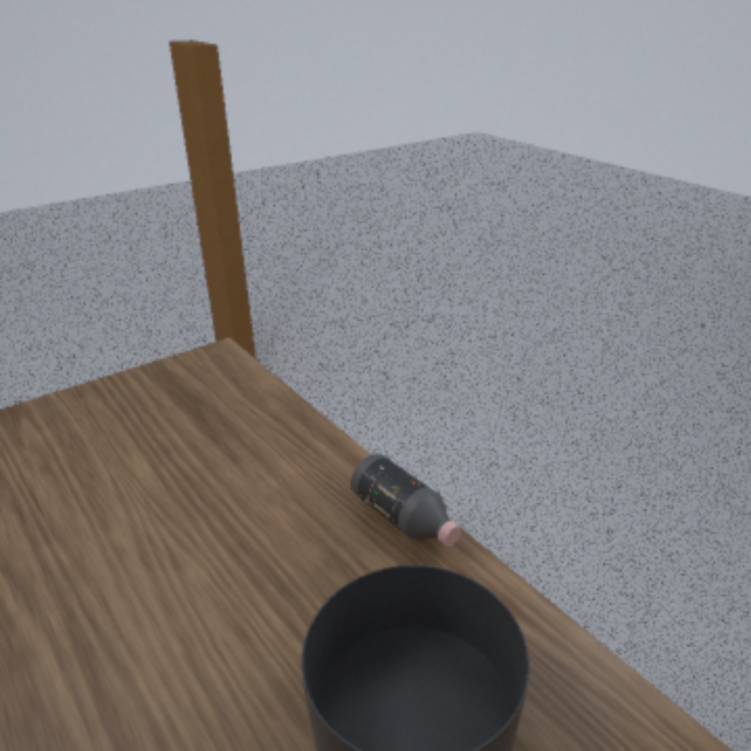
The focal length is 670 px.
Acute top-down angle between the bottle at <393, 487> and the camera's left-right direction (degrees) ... 49
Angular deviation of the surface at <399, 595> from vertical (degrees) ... 2
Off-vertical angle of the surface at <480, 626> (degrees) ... 3
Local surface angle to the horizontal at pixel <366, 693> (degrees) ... 0
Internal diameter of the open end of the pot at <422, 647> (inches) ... 8
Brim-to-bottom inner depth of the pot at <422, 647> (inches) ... 4
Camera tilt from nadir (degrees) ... 59
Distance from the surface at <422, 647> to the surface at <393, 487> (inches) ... 8
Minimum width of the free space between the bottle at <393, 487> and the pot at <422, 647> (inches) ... 4
